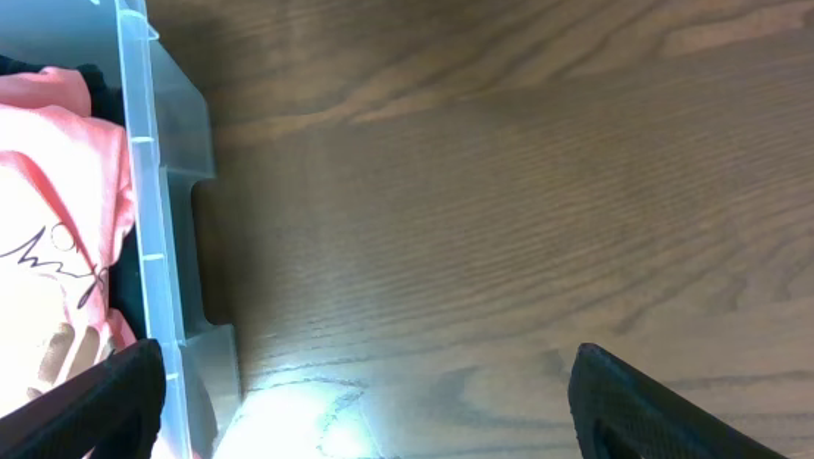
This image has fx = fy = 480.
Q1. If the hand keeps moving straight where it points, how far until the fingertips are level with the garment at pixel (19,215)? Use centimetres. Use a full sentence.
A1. To be level with the garment at pixel (19,215), the gripper must still advance 9.3 cm.

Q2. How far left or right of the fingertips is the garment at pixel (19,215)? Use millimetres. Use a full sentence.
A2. The sideways correction needed to align the end effector with the garment at pixel (19,215) is 135 mm to the left.

